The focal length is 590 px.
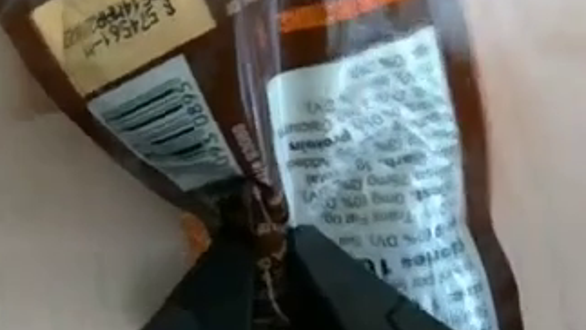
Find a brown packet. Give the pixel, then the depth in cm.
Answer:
[300, 89], 9.7 cm

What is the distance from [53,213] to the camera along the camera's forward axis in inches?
4.46

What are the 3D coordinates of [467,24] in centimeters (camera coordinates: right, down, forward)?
(2.9, -2.4, 10.6)

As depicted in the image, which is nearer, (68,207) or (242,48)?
(242,48)

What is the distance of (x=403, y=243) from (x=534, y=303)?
0.044 m

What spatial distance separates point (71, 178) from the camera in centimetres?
11.2

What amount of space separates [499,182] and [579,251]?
23 millimetres

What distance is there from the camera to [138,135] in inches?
3.82

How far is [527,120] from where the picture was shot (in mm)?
118

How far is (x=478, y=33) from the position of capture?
0.366ft

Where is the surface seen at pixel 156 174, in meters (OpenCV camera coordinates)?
(-0.024, 0.002, 0.103)

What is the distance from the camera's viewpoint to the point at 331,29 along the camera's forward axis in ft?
0.313

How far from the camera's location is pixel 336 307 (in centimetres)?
7.4

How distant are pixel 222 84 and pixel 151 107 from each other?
1.2 cm

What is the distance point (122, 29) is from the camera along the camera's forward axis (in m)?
0.090

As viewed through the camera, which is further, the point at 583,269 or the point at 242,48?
the point at 583,269

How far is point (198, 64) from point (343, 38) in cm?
2.4
